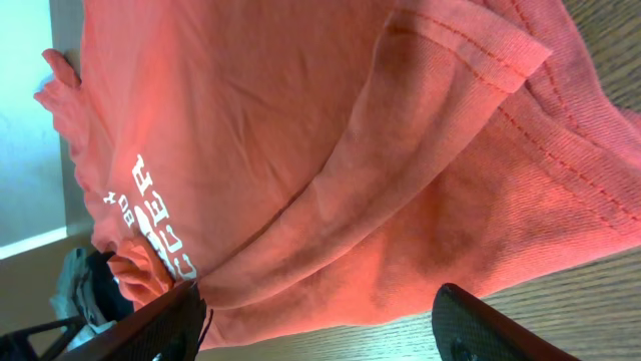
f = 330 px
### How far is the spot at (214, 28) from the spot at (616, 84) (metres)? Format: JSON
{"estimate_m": 0.196}

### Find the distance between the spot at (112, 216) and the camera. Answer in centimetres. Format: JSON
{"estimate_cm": 50.6}

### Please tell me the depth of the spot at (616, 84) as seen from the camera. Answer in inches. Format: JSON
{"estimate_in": 3.5}

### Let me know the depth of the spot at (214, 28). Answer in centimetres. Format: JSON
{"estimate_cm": 20.1}

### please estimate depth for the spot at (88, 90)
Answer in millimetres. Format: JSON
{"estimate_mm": 398}

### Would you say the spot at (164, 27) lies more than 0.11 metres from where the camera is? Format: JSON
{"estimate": true}

